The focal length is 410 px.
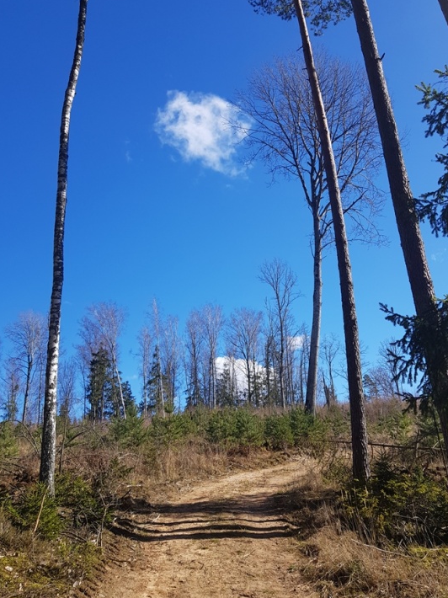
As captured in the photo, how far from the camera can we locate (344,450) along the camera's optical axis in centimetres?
1162

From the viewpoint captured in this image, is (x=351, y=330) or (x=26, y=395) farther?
(x=26, y=395)

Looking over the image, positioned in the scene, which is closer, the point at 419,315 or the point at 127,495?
the point at 419,315

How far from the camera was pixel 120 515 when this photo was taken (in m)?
6.94

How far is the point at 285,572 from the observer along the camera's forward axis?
508cm

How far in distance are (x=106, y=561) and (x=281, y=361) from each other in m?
26.9

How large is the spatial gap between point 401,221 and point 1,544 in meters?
6.95

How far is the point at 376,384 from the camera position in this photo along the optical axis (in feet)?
135

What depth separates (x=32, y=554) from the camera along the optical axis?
182 inches

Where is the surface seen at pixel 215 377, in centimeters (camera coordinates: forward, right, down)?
(4345, -91, 827)

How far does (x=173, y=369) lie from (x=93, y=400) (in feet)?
34.9

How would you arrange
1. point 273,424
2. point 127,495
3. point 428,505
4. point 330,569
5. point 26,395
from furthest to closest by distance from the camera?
point 26,395 → point 273,424 → point 127,495 → point 428,505 → point 330,569

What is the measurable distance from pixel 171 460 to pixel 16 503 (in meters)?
5.80

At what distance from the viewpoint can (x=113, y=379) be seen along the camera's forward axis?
33627mm

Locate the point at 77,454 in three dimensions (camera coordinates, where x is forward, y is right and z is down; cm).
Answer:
(872, -306, 326)

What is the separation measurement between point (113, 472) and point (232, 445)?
6.69m

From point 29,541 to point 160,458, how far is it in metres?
6.38

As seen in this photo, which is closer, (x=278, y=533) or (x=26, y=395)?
(x=278, y=533)

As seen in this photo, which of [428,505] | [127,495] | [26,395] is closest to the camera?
[428,505]

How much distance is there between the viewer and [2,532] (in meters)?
4.77

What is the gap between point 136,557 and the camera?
5671mm

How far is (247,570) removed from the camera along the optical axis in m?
5.13

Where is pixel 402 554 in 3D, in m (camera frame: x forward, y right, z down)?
(4.68, 2.02, 2.89)
